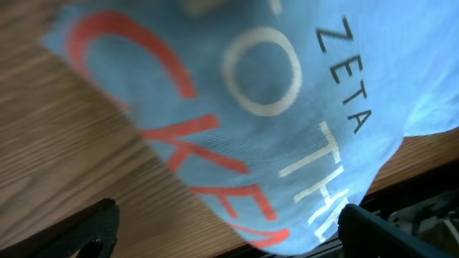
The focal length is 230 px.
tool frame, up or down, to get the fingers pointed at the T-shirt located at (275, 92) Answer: Up.
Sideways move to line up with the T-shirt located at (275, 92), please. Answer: Right 0.021 m.
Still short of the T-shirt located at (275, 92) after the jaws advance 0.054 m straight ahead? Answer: No.
